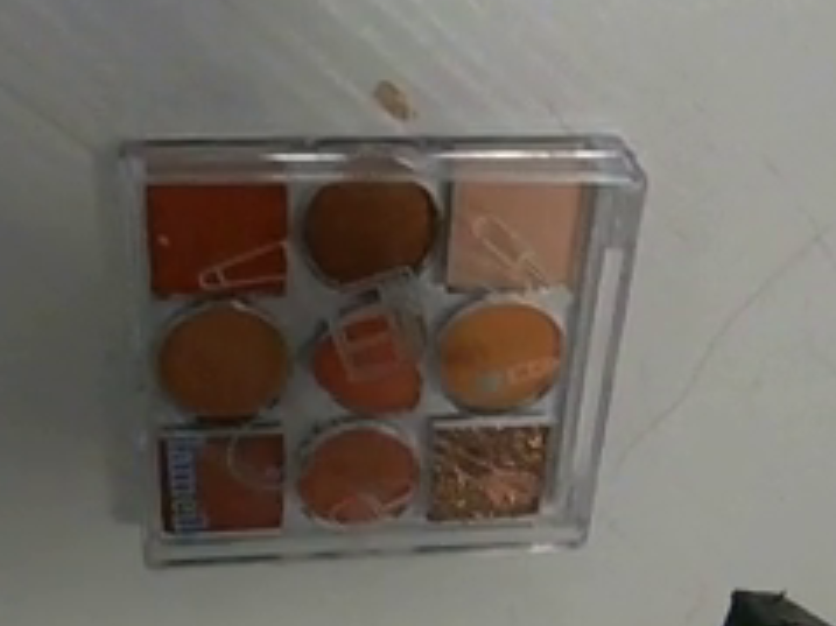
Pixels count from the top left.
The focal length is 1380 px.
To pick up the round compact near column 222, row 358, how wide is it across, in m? Around 0.019 metres
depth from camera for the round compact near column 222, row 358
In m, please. Around 0.199 metres
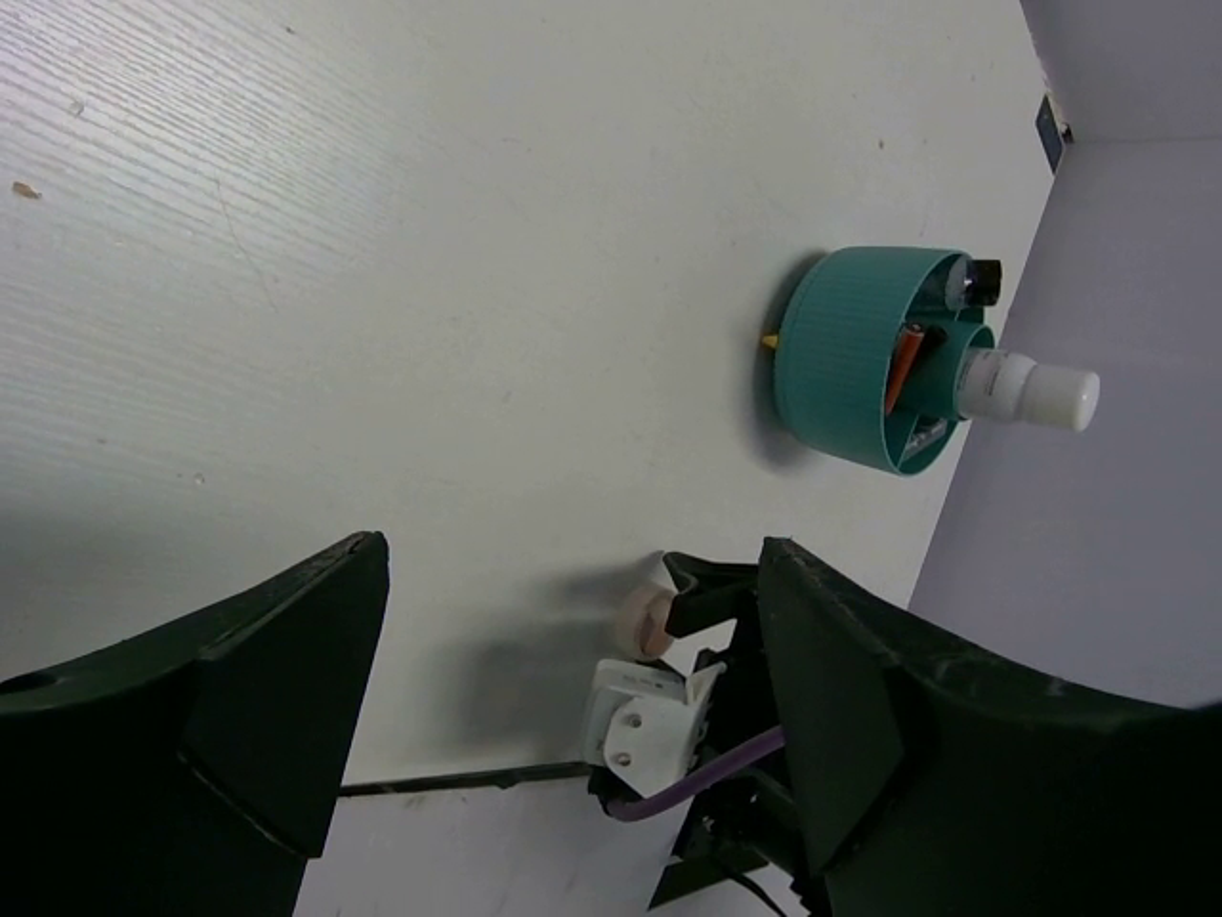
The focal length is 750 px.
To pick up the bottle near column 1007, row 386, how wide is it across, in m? Around 0.036 metres
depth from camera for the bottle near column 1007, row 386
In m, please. Around 0.438 metres
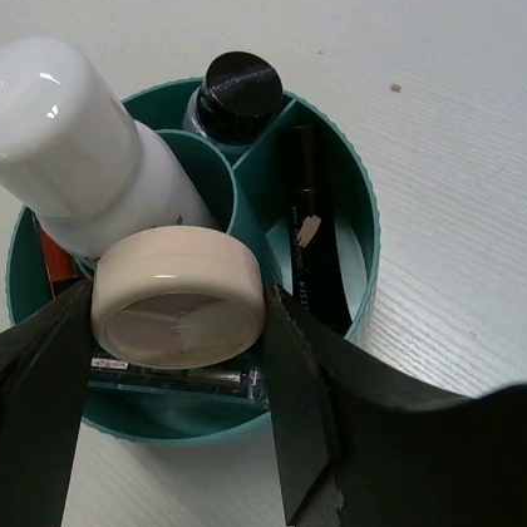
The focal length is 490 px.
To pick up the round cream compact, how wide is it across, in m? Around 0.045 metres
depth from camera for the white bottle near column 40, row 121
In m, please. Around 0.104 metres
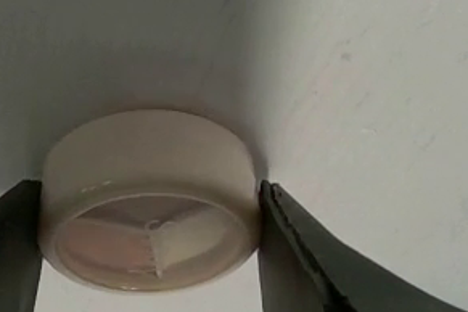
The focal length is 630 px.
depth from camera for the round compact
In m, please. Around 0.126 metres
